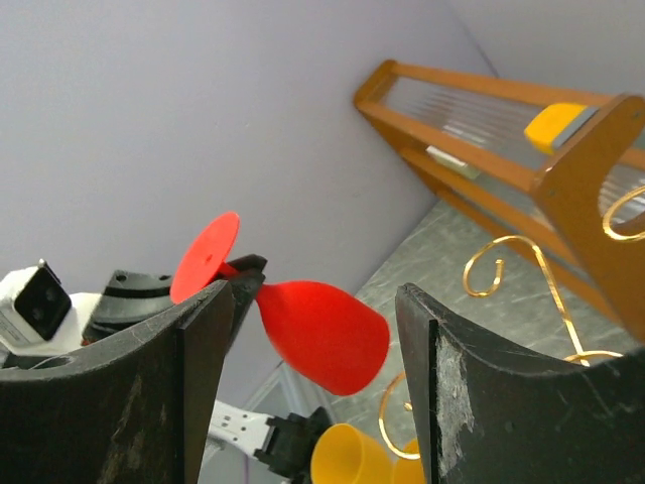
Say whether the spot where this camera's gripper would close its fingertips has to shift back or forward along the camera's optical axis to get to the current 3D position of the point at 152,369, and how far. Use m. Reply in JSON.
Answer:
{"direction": "back", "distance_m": 0.068}

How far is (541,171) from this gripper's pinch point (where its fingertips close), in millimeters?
255

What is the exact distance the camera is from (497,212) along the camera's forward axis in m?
0.530

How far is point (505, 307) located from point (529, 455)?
2.037 ft

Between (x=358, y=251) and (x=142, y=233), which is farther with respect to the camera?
(x=358, y=251)

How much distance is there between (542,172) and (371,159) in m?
0.513

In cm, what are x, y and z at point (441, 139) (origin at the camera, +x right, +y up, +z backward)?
(13.4, 11.9, -47.4)

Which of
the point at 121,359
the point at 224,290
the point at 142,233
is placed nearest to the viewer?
the point at 121,359

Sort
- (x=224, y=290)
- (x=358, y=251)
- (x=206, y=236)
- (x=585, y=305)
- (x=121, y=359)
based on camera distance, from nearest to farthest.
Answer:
(x=121, y=359), (x=224, y=290), (x=206, y=236), (x=585, y=305), (x=358, y=251)

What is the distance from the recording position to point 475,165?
0.405 m

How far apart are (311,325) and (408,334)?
187 mm

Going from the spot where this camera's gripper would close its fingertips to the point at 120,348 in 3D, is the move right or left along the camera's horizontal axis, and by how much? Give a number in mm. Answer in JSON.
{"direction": "left", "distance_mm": 41}

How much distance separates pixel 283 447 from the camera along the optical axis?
1.921 ft

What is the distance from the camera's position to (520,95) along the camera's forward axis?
0.418 metres

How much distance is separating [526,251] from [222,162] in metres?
0.546

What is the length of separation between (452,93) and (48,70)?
599 millimetres

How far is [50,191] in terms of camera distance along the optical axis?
65.6 cm

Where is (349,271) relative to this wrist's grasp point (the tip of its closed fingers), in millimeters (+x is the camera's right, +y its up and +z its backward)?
(46, -57, -748)

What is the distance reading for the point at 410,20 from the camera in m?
0.733

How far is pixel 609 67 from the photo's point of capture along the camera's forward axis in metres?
0.601

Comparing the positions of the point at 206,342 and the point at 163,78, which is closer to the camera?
the point at 206,342

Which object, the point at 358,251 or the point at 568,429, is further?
the point at 358,251

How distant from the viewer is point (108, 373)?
0.216 ft

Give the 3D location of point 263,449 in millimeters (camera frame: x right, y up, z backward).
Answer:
(-98, -309, -580)

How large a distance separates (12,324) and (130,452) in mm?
244

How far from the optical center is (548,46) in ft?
2.154

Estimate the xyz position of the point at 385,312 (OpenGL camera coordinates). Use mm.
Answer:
(112, -147, -802)
